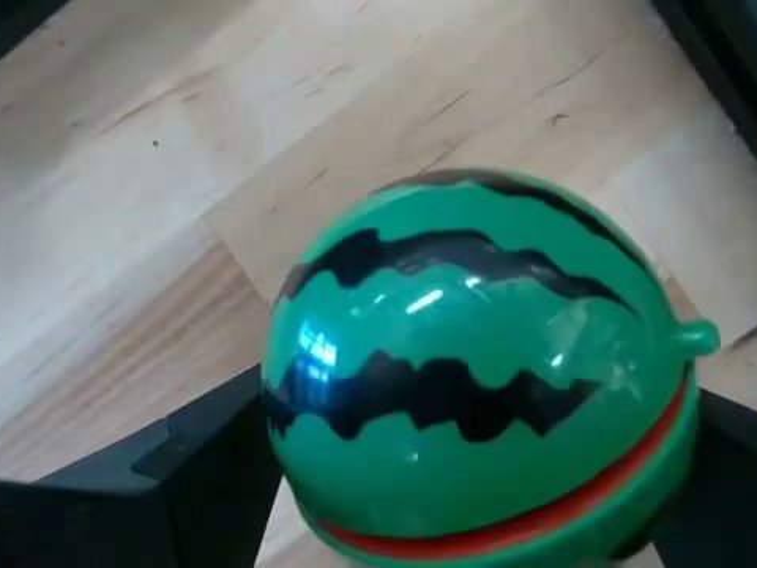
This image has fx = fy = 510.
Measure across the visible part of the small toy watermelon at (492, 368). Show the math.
Actual size: about 6.0 cm
Edges: (264, 368), (691, 368)
Size in pixels = 691 - 264 = 427 px
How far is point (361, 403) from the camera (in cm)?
6.3
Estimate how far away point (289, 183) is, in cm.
11.1
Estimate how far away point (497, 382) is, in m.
0.061
